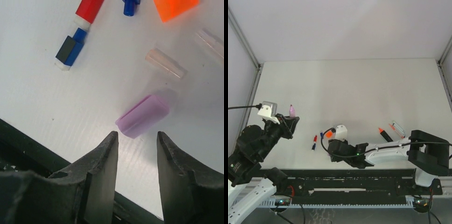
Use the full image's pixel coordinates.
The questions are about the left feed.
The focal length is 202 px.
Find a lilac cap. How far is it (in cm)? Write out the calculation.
Location: (143, 115)
Endpoints: (122, 132), (164, 100)
Span in pixels = sqrt((164 - 122)^2 + (132 - 100)^2) = 53 px
Physical span ≈ 4.7 cm
Depth = focal length * physical span / span in pixels = 202 * 4.7 / 53 = 17.9 cm
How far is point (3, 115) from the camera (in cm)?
22.4
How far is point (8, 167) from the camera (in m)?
0.222
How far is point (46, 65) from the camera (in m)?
0.202
